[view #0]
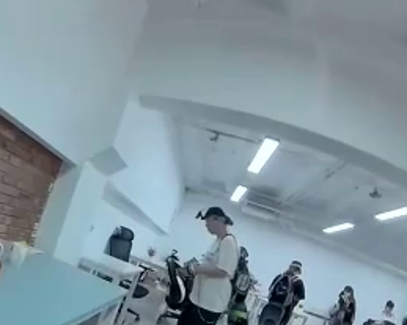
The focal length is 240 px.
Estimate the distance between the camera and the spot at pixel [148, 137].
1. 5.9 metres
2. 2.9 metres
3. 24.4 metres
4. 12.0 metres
2
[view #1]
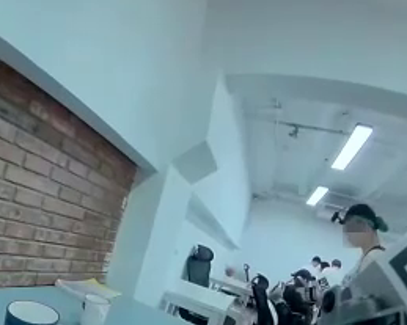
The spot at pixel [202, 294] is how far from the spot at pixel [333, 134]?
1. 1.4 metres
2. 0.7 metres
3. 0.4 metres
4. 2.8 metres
4
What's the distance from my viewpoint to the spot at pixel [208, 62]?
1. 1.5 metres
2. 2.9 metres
1
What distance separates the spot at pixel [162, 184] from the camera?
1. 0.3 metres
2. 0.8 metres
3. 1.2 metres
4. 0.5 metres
3
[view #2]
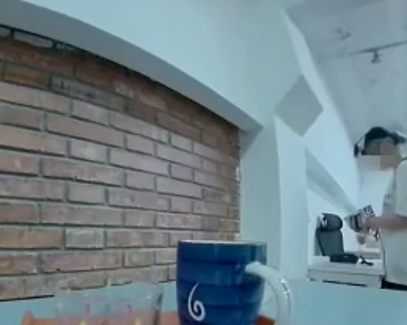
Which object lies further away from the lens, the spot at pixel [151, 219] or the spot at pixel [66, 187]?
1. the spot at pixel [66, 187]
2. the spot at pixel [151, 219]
2
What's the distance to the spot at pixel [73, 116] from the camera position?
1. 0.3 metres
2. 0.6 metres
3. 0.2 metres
2
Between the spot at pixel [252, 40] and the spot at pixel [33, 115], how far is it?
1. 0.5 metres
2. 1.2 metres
2
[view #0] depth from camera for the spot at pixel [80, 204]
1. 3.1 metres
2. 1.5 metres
2
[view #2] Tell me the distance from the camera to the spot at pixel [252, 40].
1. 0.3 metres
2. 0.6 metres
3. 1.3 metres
3
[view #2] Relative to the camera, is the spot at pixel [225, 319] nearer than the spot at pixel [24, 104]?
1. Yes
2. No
1
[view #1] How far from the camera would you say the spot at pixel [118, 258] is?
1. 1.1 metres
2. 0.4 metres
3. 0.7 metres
1
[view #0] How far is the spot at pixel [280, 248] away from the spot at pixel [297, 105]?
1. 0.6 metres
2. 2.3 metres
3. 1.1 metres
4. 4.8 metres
4
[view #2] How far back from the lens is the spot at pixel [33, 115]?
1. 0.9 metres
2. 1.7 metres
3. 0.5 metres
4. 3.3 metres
3
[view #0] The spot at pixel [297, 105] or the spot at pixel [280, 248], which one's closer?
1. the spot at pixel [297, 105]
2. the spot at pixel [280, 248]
1
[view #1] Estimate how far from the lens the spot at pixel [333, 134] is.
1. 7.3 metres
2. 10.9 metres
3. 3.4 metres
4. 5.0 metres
3
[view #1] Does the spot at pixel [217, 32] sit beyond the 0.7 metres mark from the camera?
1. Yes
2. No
1
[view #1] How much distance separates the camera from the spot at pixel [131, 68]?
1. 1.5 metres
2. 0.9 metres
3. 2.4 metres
2
